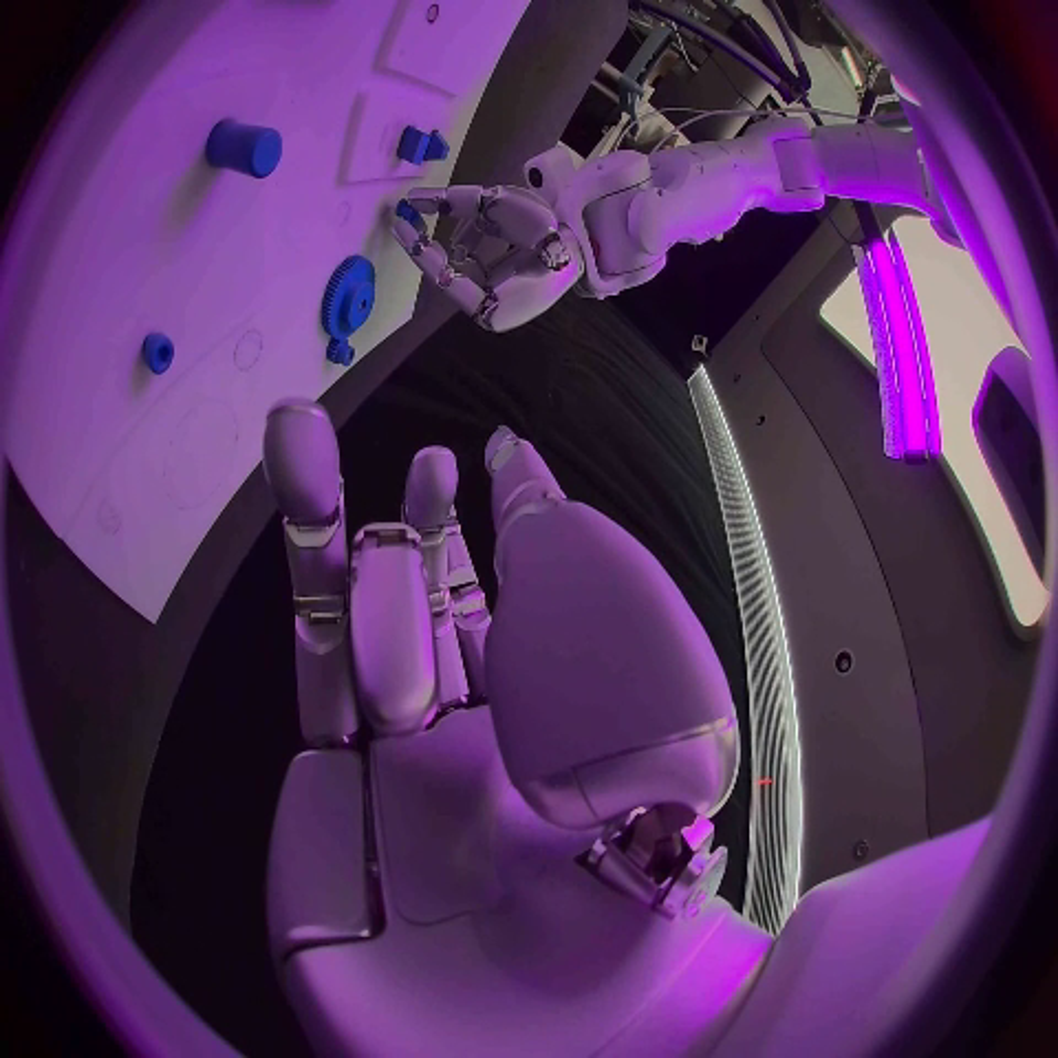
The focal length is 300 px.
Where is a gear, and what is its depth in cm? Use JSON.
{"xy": [347, 289], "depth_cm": 18.3}
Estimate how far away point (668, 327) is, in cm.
217.2
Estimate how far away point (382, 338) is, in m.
0.306
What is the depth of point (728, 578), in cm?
139.8
